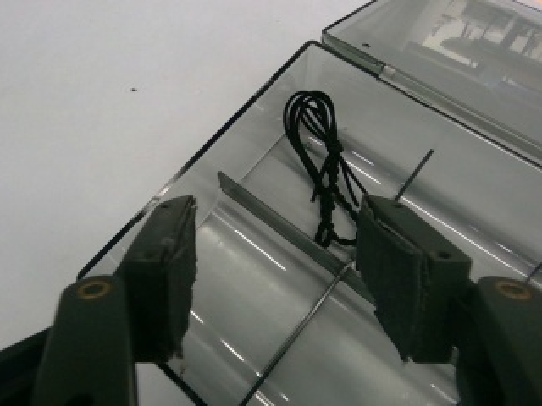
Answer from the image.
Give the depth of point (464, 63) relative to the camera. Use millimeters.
203 mm.

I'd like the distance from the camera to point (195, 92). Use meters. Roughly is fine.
0.19 m.

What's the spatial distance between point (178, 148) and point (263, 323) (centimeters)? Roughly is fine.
9 cm.

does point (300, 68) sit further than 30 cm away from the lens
No.

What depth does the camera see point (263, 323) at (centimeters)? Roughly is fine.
15 cm.

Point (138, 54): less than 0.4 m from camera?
Yes.

